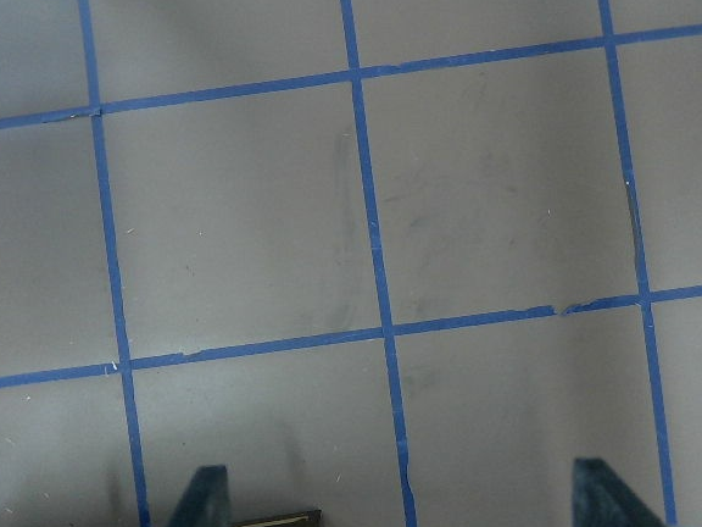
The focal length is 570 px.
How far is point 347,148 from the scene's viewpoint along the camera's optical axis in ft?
1.713

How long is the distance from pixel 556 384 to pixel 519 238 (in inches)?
5.46

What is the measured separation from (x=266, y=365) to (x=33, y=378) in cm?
21.6

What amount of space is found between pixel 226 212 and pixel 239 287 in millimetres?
70

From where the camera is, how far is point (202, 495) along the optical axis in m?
0.127

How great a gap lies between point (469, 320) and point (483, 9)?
0.286m

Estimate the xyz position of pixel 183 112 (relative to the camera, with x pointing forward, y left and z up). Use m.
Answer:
(0.524, 0.154, 0.139)

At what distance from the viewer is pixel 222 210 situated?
0.523 metres

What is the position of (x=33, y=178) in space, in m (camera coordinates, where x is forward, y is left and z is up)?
(0.525, 0.294, 0.078)

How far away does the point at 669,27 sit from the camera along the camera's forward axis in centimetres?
52.0

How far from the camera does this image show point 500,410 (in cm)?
51.8

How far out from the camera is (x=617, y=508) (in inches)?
4.71

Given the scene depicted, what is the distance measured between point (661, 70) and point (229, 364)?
0.481m

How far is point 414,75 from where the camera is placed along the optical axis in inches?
20.55

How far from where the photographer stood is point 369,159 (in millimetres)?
522

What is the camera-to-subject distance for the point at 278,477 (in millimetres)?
520

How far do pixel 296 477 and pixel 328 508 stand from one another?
40 millimetres

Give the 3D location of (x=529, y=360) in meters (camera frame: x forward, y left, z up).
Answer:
(0.518, -0.164, -0.089)
